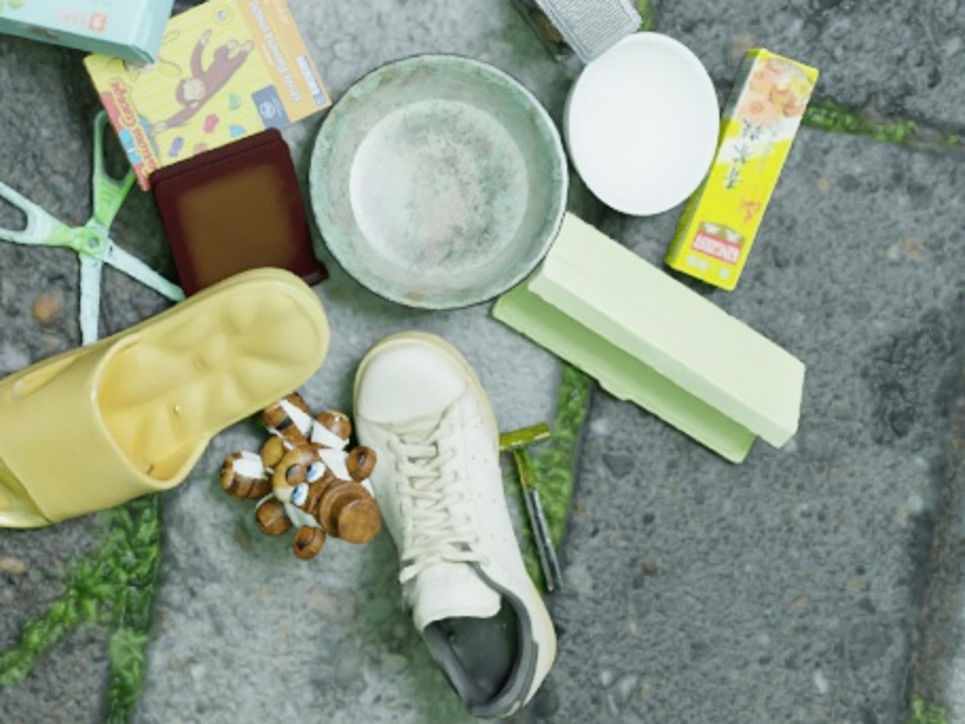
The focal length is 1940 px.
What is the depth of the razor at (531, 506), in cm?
122.0
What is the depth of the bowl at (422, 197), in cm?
119.5
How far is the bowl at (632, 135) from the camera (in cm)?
119.8
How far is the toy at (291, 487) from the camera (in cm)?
117.8
